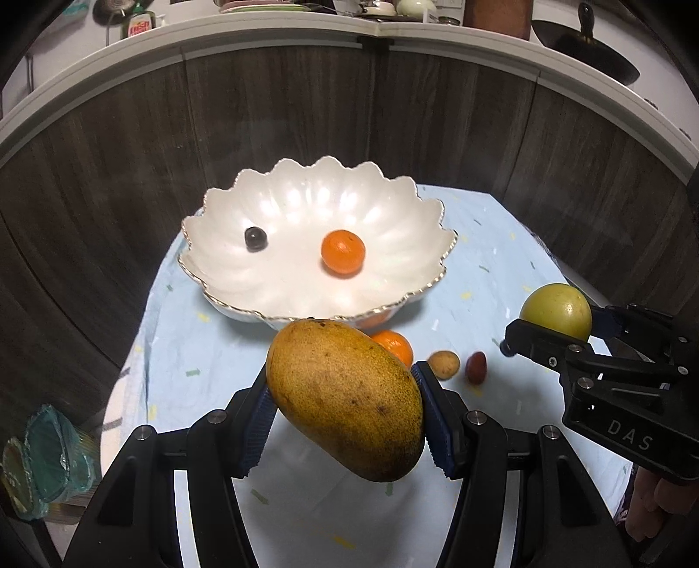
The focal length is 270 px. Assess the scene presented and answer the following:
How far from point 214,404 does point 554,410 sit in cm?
31.5

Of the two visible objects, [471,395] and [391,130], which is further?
[391,130]

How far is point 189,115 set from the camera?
31.6cm

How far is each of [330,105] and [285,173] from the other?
11.78 inches

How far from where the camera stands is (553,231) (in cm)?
39.6

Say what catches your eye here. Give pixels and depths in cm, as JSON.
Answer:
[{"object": "yellow-brown mango", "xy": [348, 399], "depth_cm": 8.7}, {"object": "scalloped white bowl", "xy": [428, 218], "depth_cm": 29.0}, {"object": "dark berry", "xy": [254, 237], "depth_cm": 29.1}, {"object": "tangerine", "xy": [343, 253], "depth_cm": 26.1}]

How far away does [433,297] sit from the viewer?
0.919 ft

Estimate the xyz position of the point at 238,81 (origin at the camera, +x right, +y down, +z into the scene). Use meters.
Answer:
(-0.188, -0.381, 0.330)

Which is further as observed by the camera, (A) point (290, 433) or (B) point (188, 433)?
(A) point (290, 433)

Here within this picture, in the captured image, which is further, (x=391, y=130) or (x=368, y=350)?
(x=391, y=130)

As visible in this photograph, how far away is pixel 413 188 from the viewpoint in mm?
313

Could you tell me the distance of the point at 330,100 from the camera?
0.478m

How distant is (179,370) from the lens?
0.681ft

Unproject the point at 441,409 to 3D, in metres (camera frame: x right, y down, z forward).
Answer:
(0.032, 0.037, 0.080)

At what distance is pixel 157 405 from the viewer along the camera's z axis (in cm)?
18.1

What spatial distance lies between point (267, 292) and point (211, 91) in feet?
1.240

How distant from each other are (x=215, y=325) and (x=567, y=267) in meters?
0.609

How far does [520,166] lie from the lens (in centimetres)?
38.3
